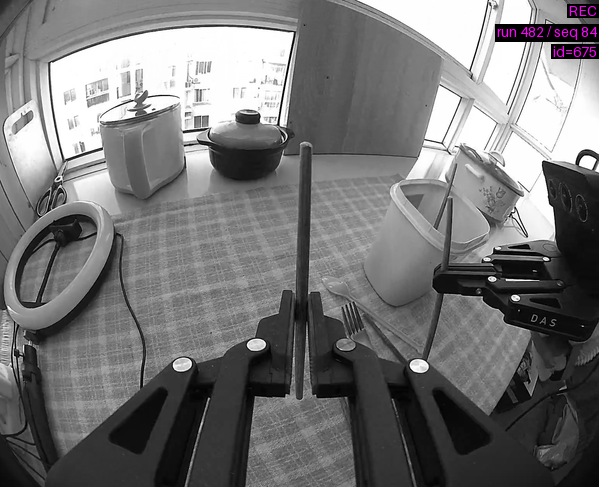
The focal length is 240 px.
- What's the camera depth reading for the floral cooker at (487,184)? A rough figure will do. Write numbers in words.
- Forty-nine centimetres
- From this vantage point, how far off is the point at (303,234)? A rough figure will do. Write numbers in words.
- Ten centimetres
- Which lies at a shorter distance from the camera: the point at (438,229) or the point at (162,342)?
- The point at (162,342)
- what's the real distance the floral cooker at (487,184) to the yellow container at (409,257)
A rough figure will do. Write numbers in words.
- Fifty centimetres
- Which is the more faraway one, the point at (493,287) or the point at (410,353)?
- The point at (410,353)
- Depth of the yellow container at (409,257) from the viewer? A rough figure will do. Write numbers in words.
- Twenty-five centimetres
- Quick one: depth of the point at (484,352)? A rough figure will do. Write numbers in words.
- Twenty-seven centimetres
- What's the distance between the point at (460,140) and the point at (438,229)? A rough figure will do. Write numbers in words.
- One hundred twenty-two centimetres
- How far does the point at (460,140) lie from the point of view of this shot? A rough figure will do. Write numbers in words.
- One hundred nine centimetres
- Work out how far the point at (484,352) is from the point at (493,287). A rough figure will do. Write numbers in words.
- Twenty-six centimetres
